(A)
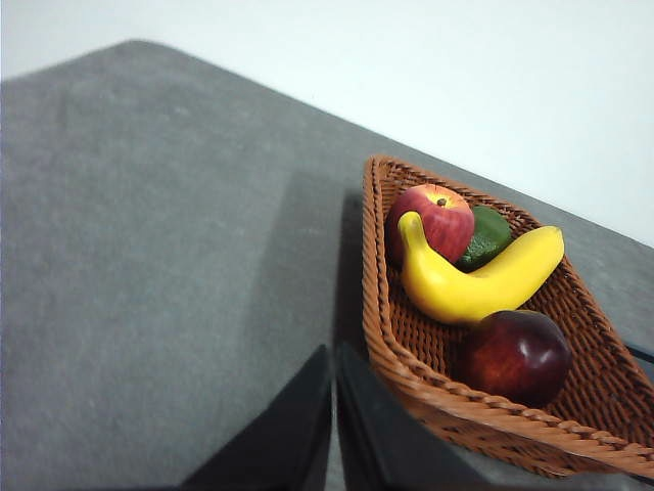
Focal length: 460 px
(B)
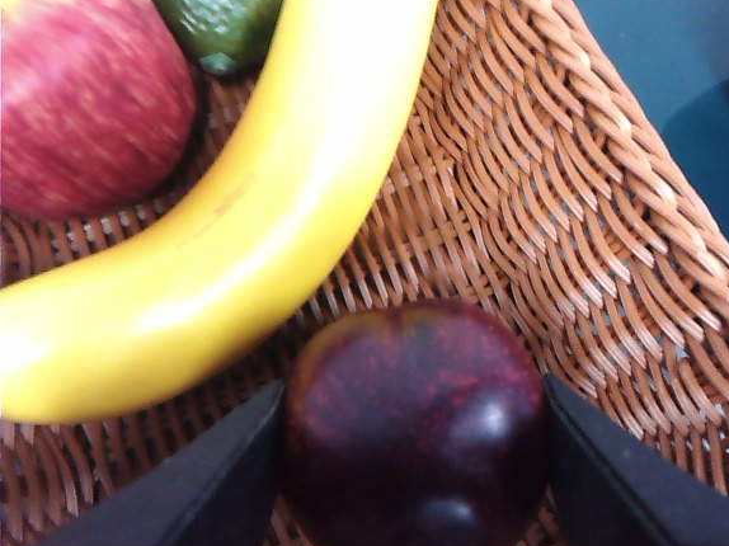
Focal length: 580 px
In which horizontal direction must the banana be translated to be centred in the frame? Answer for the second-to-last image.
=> left
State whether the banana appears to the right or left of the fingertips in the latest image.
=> left
